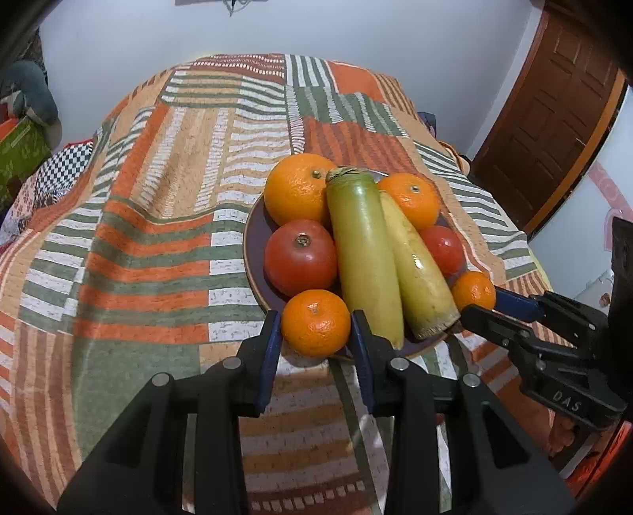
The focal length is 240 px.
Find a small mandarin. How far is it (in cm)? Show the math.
Location: (316, 323)
Endpoints: (281, 323), (350, 323)
Apparent span = 350 − 281 = 69 px
Actual span ≈ 3.2 cm
Depth = focal length × actual span / apparent span = 240 × 3.2 / 69 = 11.1 cm
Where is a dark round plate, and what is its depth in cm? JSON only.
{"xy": [251, 238], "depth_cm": 17.5}
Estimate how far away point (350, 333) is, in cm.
11.3
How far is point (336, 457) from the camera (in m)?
0.104
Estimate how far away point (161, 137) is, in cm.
21.4
